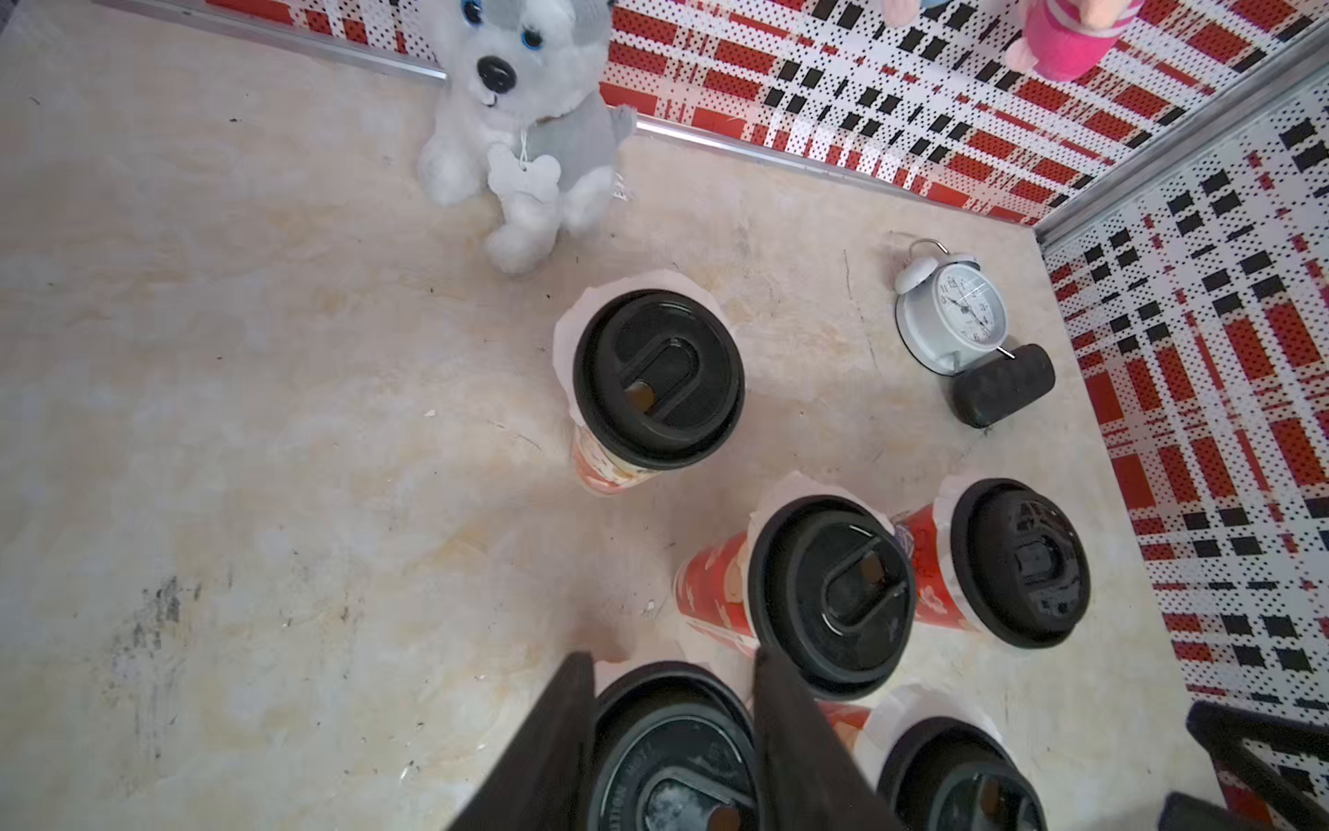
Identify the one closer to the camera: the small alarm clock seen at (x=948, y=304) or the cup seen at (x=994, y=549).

the cup

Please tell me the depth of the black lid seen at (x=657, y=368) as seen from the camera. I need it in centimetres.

22.6 centimetres

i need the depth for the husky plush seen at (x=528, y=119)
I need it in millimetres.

303 millimetres

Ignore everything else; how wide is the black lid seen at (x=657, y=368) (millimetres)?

83 millimetres

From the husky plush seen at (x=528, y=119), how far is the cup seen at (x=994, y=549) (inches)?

14.6 inches

